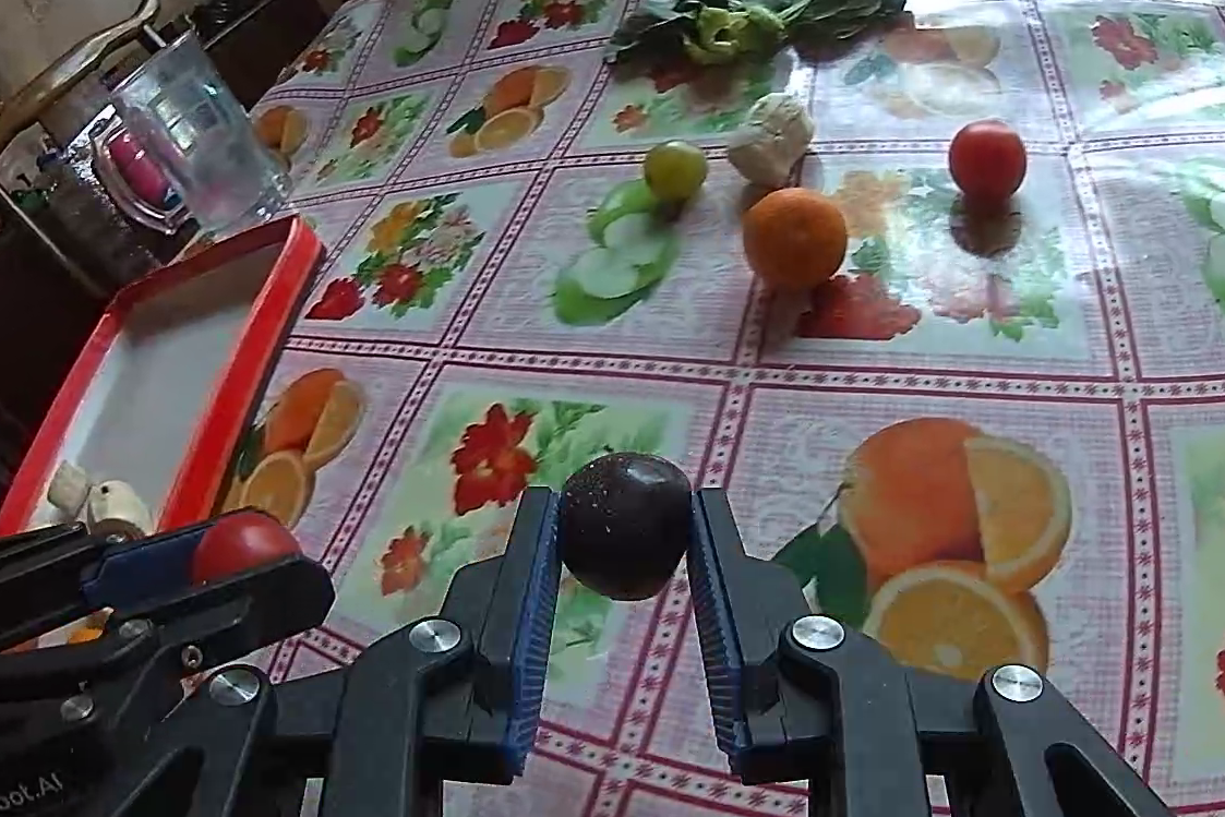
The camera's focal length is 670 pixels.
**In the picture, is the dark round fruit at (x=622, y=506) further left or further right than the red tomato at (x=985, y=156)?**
Left.

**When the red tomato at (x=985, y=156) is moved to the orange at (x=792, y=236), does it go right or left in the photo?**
Left.

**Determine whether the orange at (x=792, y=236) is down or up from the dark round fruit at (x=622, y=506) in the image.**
Up.

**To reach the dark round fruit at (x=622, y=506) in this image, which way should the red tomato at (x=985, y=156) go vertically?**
Down.

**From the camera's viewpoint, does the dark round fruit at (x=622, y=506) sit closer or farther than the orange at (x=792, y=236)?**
Closer.

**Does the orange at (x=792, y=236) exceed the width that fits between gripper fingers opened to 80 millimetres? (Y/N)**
N.

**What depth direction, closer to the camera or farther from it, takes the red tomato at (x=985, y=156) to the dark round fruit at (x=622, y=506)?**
Closer.

